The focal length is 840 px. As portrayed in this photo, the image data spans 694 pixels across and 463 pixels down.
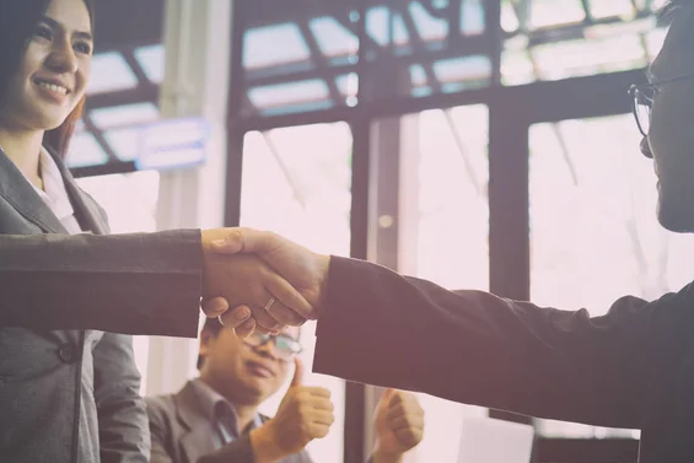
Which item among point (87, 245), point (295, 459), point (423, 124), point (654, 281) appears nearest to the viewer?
point (87, 245)

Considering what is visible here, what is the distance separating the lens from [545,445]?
3255mm

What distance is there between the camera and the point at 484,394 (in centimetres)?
137

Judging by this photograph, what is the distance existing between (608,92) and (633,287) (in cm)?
82

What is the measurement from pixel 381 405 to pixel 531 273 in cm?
151

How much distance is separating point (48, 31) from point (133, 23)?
3.03 meters

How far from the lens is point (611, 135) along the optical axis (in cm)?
350

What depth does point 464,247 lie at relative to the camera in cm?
369

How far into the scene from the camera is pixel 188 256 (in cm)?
131

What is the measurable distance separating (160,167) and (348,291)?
3001 millimetres

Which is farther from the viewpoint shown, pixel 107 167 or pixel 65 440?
pixel 107 167

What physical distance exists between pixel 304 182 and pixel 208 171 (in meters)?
0.49

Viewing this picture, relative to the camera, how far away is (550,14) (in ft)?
12.4

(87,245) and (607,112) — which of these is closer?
(87,245)

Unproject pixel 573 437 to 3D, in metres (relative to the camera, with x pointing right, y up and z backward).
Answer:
(0.87, -0.79, -3.23)

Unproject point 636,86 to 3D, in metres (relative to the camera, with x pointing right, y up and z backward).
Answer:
(0.48, 0.24, -1.39)

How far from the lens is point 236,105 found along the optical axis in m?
4.38

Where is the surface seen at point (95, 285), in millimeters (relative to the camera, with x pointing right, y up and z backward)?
(-369, -79, -1234)

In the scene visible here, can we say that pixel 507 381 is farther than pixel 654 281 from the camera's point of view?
No

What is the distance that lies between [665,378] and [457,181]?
2.72m

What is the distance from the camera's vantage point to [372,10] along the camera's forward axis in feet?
13.6

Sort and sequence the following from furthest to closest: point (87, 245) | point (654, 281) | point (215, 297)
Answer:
point (654, 281) → point (215, 297) → point (87, 245)

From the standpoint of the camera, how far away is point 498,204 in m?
3.61
